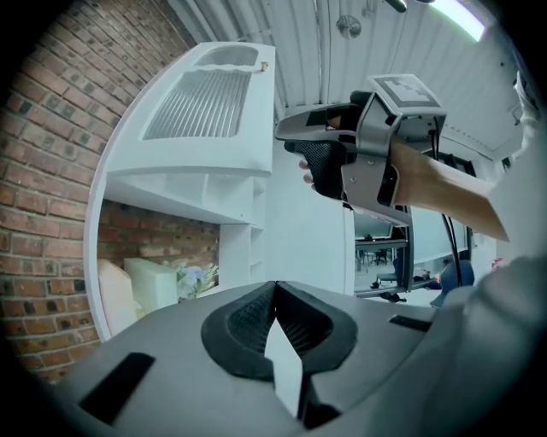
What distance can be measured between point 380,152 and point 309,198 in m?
1.26

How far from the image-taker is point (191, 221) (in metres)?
0.68

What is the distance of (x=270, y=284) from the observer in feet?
0.33

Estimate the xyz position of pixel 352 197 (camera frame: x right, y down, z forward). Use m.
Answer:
(0.072, -0.019, 0.107)

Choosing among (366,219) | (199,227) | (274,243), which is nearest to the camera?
(199,227)

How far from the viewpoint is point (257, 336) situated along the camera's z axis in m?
0.07

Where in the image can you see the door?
[205,112]

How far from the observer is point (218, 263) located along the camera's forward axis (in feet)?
2.96

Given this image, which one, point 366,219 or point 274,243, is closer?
point 274,243

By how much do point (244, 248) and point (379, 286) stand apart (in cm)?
226.7

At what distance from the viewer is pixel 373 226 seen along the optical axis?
1.64 meters

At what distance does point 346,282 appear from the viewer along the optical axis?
1.09 metres

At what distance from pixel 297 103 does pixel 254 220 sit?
5.598ft

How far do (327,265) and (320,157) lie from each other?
4.063 feet

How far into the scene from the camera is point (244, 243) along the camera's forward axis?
0.76 metres

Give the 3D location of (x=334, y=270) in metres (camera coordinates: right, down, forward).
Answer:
(0.586, 0.520, 1.138)

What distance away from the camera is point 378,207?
9.1cm

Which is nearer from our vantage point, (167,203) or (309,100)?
(167,203)
